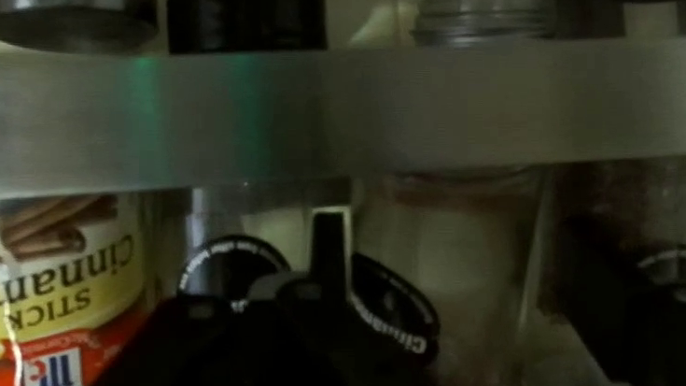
[request] Find a black Cinnamon label and give the pixel. It may not be in the frame, in which case answer 'skip'.
[reply] (395, 307)
[request] Do you see a cinnamon stick bottle anywhere? Write 1 for yes and 0 for no.
[reply] 1
[request] What's the straight distance from the spot at pixel (183, 257) over to the spot at pixel (538, 33)? Answer in a sentence.
[reply] It comes to 0.111 m.
